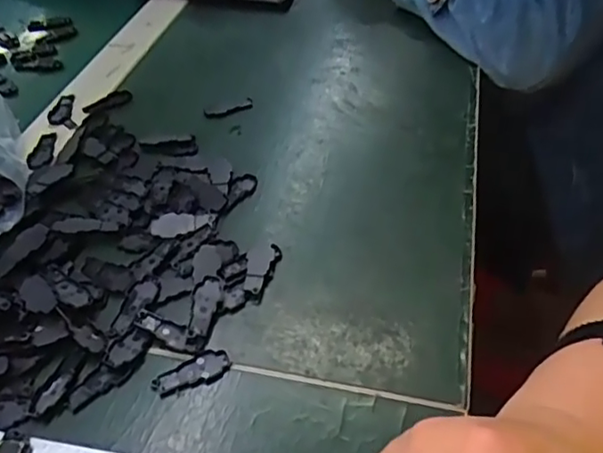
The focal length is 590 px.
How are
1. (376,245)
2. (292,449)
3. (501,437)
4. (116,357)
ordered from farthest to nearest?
1. (376,245)
2. (116,357)
3. (292,449)
4. (501,437)

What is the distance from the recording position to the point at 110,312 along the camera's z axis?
0.331 meters

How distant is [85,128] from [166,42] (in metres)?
0.155

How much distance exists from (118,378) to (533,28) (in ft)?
1.352

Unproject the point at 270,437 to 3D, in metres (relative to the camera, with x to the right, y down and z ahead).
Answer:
(-0.015, 0.099, 0.278)

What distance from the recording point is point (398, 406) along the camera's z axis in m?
0.290

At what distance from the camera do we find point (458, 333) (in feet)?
1.038

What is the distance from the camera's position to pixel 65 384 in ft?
0.978

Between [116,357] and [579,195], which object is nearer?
[116,357]

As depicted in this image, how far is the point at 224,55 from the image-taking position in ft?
1.777

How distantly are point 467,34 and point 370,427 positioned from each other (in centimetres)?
38.0

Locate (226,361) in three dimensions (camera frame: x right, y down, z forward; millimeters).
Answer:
(-39, 70, 308)

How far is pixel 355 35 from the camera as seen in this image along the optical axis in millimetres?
571

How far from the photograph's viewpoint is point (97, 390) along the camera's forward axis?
0.299 meters

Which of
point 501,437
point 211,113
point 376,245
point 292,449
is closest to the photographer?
point 501,437

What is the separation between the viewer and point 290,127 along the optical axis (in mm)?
454

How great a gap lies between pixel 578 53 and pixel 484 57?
8.1 centimetres

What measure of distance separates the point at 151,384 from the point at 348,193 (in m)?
0.177

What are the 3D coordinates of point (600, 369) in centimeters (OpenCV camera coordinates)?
(12.5, 6.0, 24.1)

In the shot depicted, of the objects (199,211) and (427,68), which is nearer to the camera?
(199,211)

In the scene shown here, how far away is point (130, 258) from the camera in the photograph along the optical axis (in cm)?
36.2

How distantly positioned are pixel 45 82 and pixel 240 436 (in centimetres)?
38.3

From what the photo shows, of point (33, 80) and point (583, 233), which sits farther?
point (583, 233)
